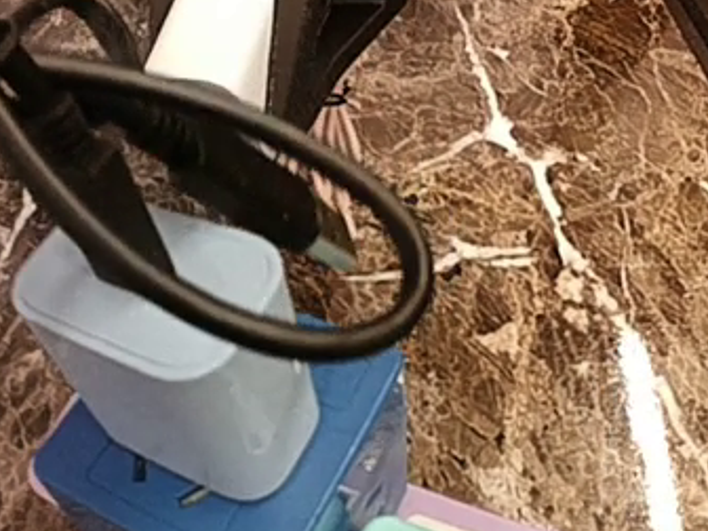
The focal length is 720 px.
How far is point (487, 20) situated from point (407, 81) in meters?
0.065

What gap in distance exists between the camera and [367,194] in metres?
0.092

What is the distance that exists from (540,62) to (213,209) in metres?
0.266

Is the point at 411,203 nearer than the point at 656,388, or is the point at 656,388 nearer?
the point at 656,388

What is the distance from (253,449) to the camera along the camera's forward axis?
0.367 feet

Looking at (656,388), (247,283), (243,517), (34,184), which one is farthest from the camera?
(656,388)

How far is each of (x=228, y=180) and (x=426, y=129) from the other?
21.8cm

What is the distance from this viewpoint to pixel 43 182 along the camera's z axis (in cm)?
7.4

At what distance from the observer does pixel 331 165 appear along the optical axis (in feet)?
0.302

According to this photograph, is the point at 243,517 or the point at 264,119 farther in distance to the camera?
the point at 243,517

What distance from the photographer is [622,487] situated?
21.2cm

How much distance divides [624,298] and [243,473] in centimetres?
18.2

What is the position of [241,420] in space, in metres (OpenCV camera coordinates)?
(-0.016, 0.023, 0.104)

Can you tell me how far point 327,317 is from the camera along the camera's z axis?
0.855ft

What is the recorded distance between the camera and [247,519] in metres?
0.123

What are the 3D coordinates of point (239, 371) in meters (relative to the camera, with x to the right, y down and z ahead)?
(-0.016, 0.015, 0.098)

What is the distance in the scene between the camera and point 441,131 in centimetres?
31.3

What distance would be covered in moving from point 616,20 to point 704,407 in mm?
219

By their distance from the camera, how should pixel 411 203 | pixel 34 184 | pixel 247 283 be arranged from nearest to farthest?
pixel 34 184 → pixel 247 283 → pixel 411 203

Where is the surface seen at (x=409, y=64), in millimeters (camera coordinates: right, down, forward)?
(28, -98, 344)

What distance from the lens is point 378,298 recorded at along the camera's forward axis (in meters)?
0.264

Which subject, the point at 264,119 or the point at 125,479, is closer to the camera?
the point at 264,119

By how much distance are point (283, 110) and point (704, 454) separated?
6.73 inches
